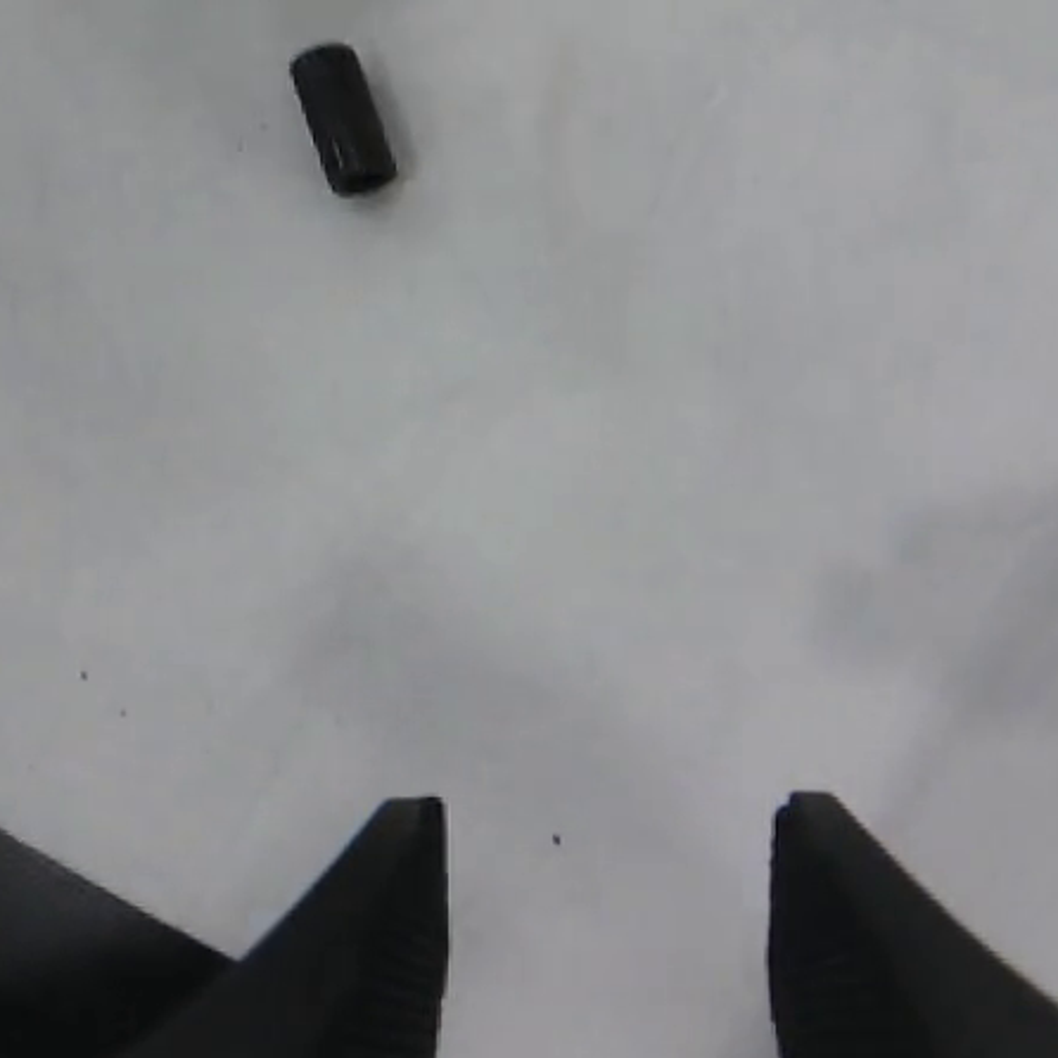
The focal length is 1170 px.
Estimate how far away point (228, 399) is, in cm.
30.5
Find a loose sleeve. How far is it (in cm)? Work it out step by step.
Location: (342, 119)
Edge pixels: (308, 131), (377, 107)
Span in the image = √((377 − 308)² + (131 − 107)²) = 73 px
Real span ≈ 1.8 cm
Depth = focal length × real span / span in the image = 1170 × 1.8 / 73 = 28.8 cm
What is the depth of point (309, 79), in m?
0.291
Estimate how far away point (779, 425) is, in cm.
29.8
